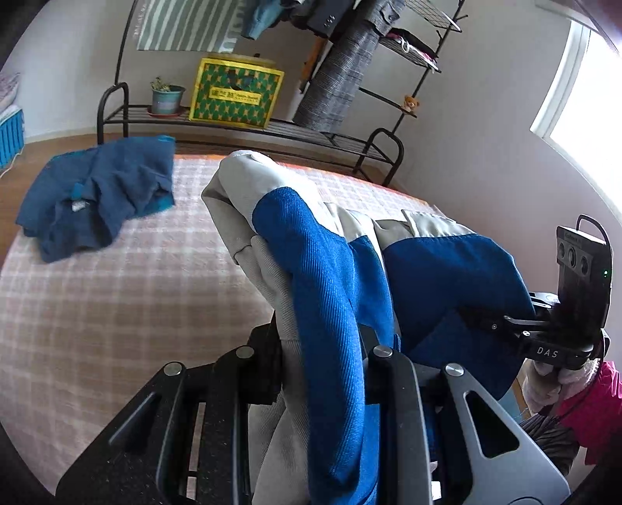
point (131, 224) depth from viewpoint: 31 cm.
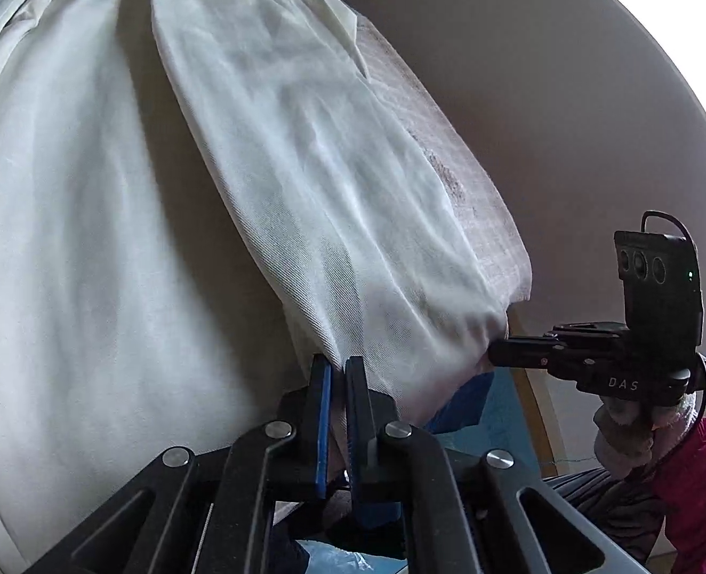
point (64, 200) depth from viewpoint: 9 cm.
